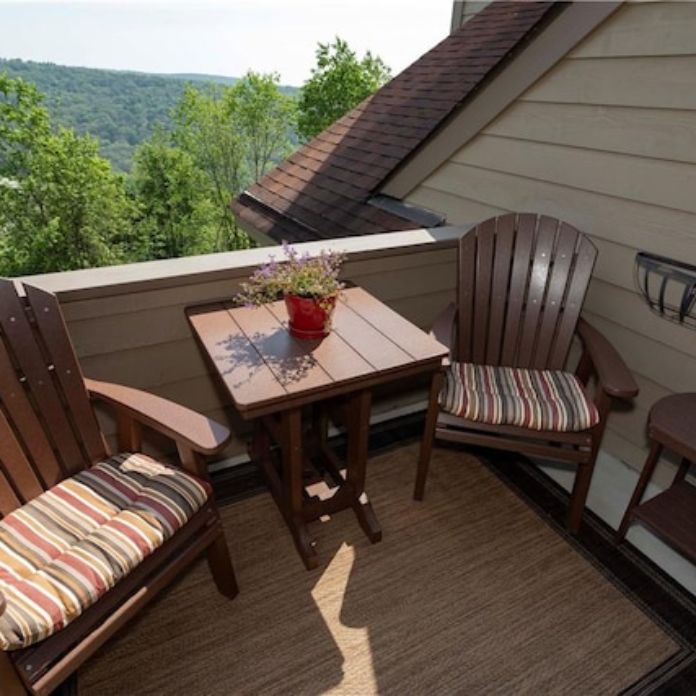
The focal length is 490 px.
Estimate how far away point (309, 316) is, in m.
1.570
